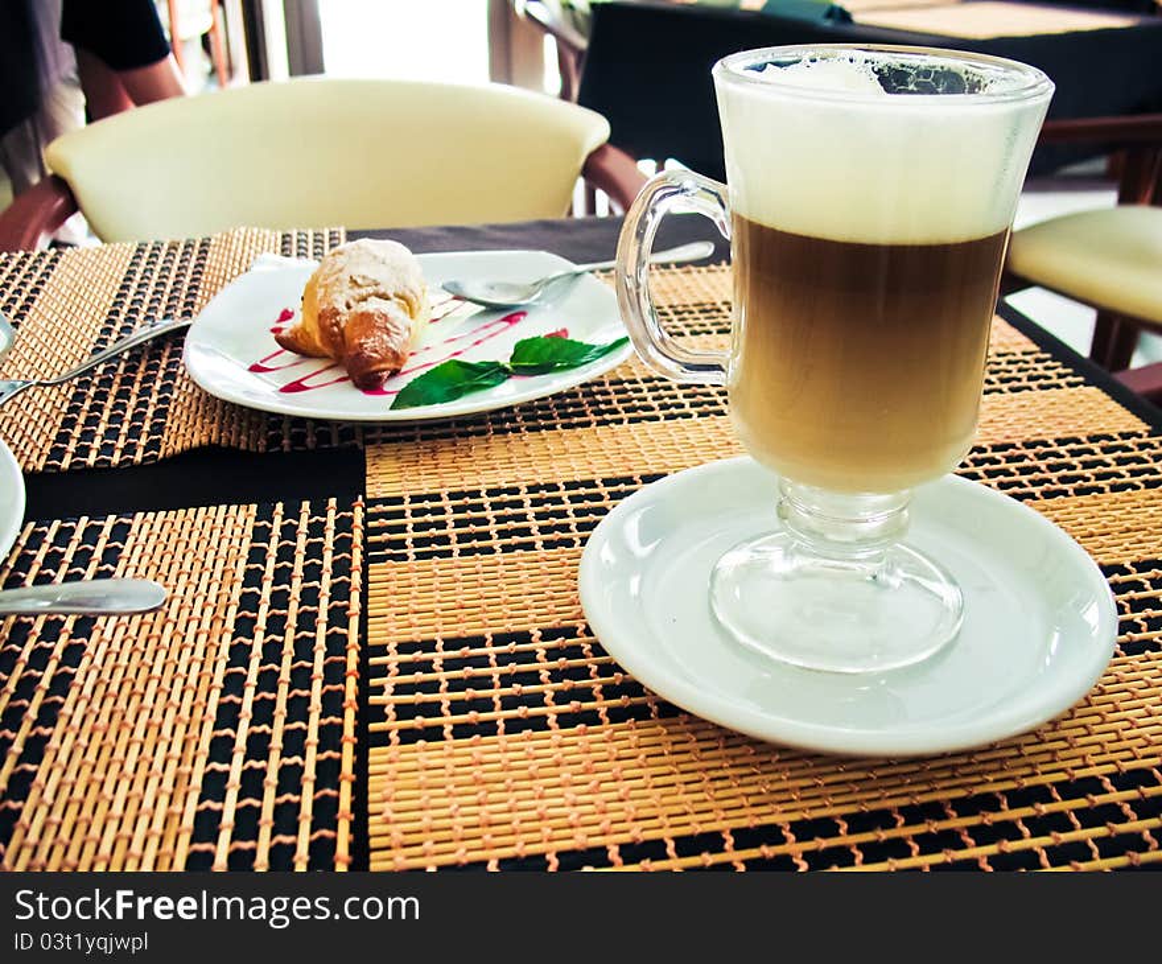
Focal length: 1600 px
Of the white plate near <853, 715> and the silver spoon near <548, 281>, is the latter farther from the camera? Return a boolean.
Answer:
True
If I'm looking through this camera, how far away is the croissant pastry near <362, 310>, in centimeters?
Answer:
60.5 centimeters
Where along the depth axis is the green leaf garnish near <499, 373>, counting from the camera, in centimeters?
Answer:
59.9 centimeters
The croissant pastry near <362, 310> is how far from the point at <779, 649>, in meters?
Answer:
0.228 meters
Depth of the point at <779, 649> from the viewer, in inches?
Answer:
18.4 inches
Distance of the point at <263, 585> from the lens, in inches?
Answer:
19.7 inches
